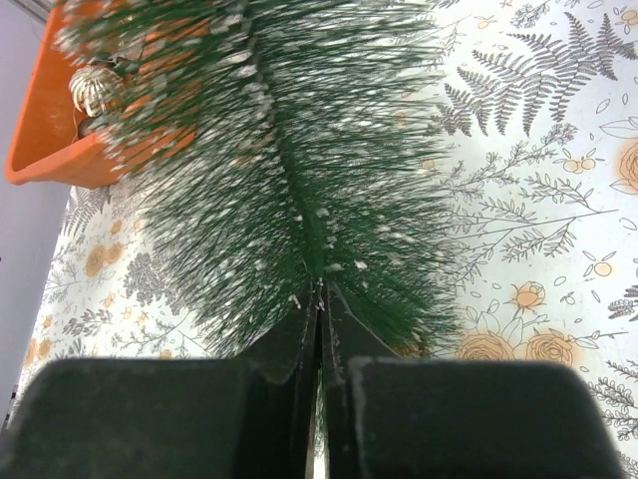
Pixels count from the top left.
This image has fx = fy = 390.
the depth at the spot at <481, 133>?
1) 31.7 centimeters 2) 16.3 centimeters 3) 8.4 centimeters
1
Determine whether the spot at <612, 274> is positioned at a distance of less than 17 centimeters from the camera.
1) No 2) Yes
1
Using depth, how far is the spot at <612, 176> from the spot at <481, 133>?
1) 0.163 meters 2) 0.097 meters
2
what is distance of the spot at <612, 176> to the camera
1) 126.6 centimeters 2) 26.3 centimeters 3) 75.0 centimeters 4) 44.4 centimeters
2
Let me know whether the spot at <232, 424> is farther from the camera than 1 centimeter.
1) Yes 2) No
1
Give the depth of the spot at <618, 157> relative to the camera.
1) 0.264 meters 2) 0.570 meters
1
